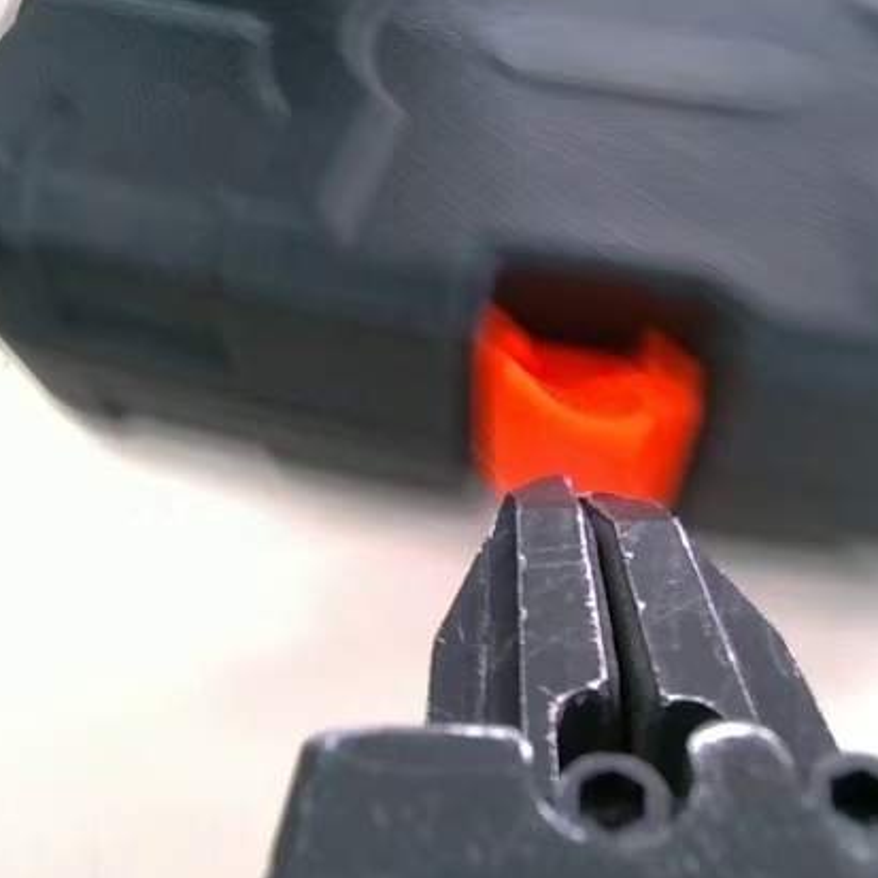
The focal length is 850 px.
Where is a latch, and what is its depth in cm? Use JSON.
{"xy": [581, 407], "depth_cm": 11.5}
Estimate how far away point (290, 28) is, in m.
0.138
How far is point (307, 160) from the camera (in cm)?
12.2
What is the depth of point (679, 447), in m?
0.120
